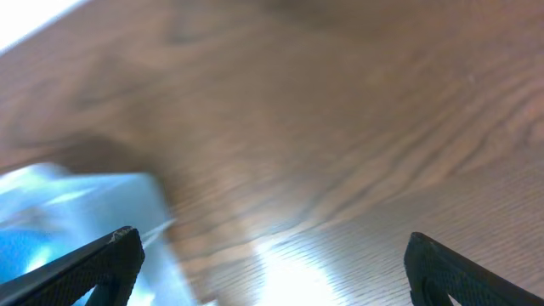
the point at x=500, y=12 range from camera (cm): 25.7
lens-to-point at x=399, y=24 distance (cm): 26.9
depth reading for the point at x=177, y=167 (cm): 31.1
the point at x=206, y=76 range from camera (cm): 30.0
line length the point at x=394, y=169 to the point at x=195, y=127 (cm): 21.6
